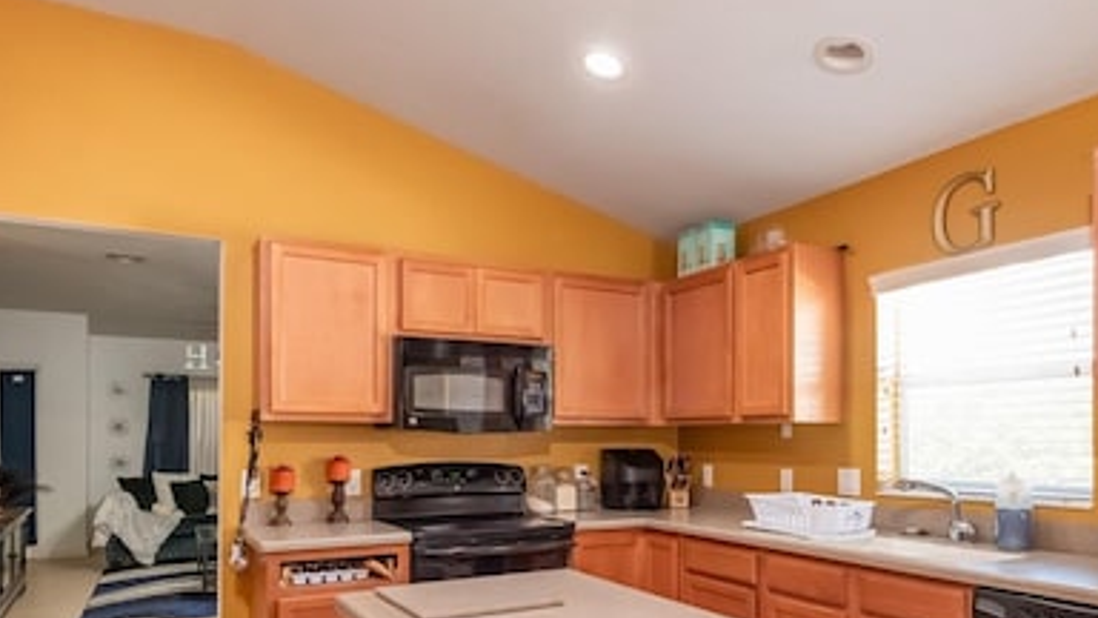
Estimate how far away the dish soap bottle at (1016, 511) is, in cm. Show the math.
Edge pixels: (1013, 472), (1013, 552)
Real span ≈ 27.3 cm
Span in the image = 552 - 472 = 80 px
Focal length ≈ 830 px
Distance = focal length × real span / span in the image = 830 × 27.3 / 80 = 283.2 cm
